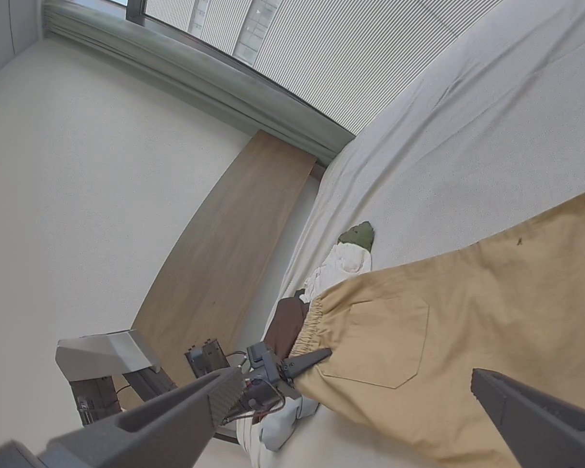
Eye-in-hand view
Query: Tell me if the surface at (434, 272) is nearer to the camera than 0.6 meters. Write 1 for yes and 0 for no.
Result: 1
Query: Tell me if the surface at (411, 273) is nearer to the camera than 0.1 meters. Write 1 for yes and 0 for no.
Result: 0
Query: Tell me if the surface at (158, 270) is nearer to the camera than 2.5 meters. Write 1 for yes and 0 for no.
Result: 1
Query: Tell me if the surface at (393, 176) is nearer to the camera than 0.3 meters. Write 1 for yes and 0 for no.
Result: 0
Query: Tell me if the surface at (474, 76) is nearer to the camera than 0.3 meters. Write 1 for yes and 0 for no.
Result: 0
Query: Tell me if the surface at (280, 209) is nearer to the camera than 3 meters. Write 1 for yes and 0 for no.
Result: 1
